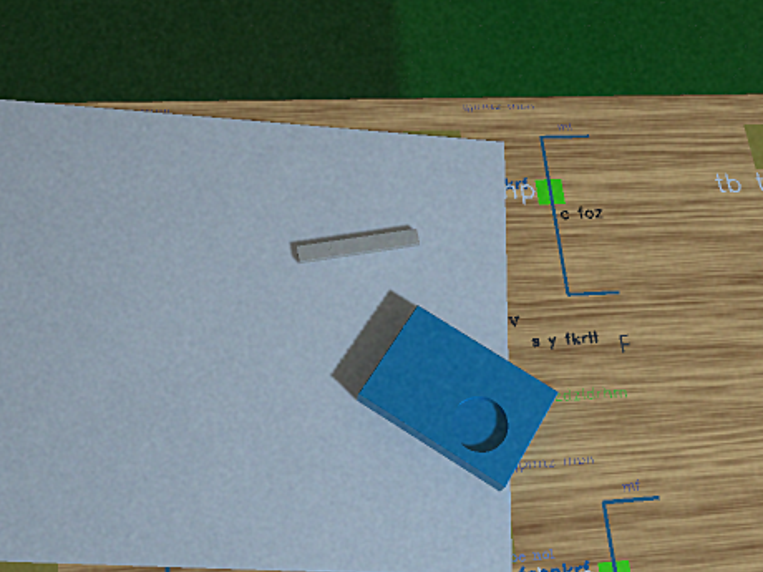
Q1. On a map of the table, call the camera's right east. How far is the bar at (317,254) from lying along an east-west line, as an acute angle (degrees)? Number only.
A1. 11

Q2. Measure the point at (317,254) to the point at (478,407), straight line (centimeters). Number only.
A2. 11.9

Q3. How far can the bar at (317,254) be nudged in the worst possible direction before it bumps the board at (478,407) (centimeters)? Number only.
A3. 3.9

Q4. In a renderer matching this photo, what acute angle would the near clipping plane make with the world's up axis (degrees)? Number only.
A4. 68

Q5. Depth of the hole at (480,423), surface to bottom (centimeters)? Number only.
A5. 0.5

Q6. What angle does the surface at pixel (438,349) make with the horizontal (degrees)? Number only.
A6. 0

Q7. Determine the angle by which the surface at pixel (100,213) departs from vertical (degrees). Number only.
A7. 90

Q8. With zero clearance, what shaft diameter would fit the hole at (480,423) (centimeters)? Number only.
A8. 2.9

